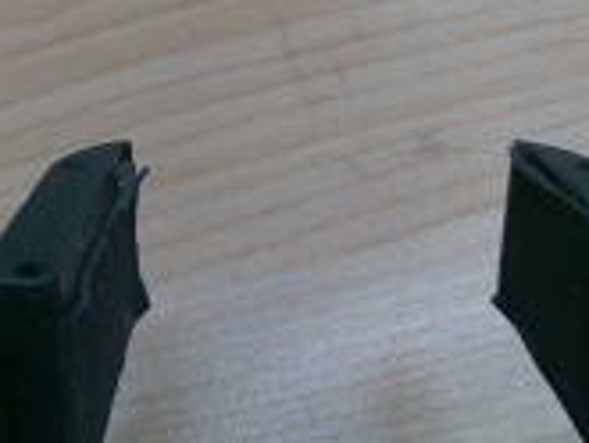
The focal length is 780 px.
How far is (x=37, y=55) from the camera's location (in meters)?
0.159

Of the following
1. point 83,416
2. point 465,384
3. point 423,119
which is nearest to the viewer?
point 83,416

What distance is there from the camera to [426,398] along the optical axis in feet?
0.439

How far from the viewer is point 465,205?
0.151 m

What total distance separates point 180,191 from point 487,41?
0.075 metres

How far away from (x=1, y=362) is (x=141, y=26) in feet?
0.359

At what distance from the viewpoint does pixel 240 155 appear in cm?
15.2

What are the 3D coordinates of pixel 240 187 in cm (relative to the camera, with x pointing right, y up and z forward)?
(-1.1, 0.7, 14.9)

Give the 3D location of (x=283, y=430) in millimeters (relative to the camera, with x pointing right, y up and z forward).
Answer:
(-2, -34, 130)

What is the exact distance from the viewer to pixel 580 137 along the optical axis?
160mm

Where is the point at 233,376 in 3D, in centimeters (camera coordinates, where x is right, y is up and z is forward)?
(-1.0, -2.6, 13.3)

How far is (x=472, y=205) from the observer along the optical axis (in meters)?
0.151

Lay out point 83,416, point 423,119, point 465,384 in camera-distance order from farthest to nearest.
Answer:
1. point 423,119
2. point 465,384
3. point 83,416

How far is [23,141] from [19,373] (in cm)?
8.9

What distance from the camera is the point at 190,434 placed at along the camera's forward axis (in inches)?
5.04

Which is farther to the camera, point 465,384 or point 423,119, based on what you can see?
point 423,119

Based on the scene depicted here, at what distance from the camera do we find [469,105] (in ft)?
0.529

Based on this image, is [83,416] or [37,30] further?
[37,30]

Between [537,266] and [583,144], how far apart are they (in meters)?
0.073

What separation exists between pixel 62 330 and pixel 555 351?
56 mm

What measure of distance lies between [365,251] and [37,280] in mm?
84

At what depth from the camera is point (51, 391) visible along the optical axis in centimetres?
7.2

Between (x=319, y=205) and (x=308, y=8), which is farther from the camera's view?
(x=308, y=8)
